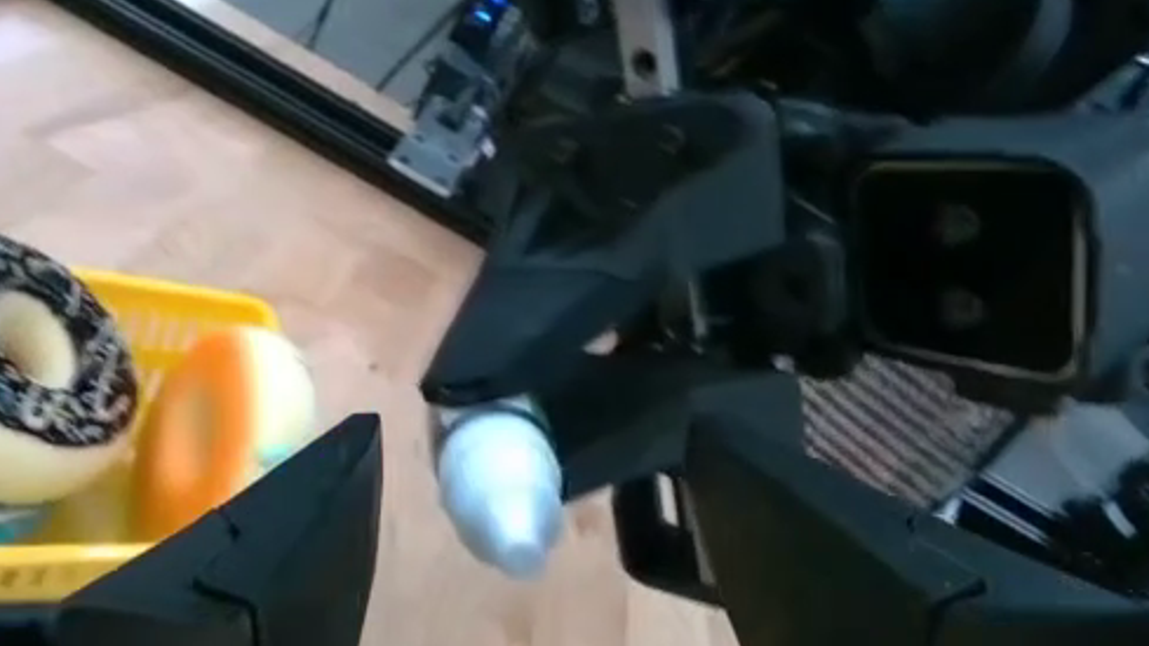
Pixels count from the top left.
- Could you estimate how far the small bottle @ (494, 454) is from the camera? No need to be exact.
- about 11 cm
